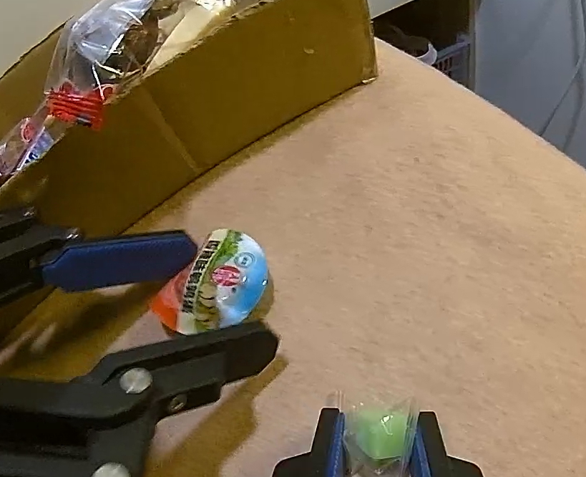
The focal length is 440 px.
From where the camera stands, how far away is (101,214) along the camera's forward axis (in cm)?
18.1

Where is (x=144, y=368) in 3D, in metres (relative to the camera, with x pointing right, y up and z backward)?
(-0.036, -0.029, -0.099)

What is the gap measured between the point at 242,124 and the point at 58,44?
0.088 m

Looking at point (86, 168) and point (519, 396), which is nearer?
point (519, 396)

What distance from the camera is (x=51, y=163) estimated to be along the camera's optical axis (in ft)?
0.490

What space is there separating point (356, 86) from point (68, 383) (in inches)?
7.03

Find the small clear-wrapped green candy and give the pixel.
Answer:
(381, 434)

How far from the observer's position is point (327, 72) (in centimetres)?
19.0

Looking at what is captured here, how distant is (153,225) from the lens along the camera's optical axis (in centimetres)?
19.2

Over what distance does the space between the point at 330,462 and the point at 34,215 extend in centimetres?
13.6

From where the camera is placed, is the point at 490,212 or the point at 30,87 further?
the point at 30,87

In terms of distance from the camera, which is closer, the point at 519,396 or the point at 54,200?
the point at 519,396

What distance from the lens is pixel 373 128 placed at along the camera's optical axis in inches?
7.35

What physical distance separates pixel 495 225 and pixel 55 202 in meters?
0.169

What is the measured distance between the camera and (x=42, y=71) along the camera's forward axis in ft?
0.867

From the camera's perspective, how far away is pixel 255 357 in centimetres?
12.4

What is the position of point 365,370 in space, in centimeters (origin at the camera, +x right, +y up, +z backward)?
(2.2, -4.0, -13.0)

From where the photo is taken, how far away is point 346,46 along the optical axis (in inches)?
7.22
